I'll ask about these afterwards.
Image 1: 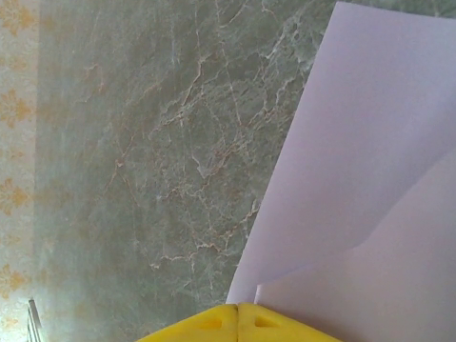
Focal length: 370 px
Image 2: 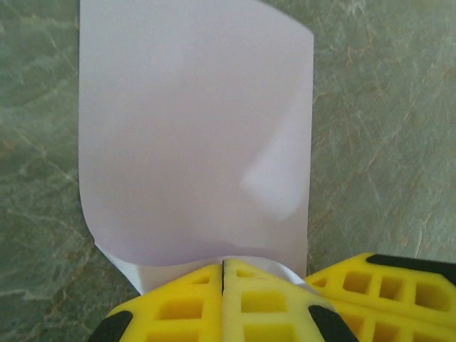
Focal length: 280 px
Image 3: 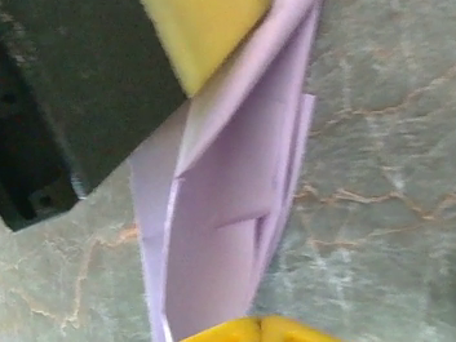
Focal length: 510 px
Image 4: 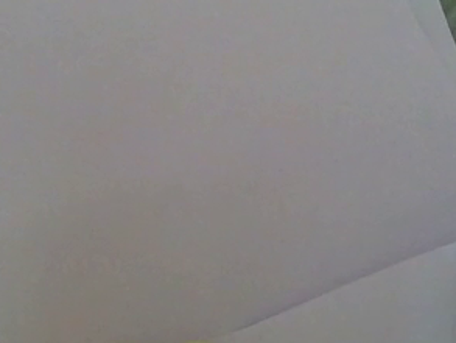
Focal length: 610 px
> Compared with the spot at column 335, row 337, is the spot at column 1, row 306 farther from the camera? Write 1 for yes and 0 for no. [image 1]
1
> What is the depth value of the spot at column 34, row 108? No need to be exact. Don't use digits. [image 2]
seven centimetres
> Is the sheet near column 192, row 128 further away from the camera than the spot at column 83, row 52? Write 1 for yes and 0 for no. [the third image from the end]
1
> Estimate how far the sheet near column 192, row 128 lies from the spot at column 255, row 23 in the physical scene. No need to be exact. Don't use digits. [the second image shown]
six centimetres
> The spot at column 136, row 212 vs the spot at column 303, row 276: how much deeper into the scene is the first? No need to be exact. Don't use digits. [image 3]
six centimetres
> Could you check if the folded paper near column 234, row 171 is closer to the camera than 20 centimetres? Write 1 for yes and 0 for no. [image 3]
1
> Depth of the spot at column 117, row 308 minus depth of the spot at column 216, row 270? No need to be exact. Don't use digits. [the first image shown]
nine centimetres
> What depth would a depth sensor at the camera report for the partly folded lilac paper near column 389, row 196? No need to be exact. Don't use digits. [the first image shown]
seven centimetres
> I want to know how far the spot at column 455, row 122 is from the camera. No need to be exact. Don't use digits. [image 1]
six centimetres
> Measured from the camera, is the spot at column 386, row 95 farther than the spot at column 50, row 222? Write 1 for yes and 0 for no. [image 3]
0
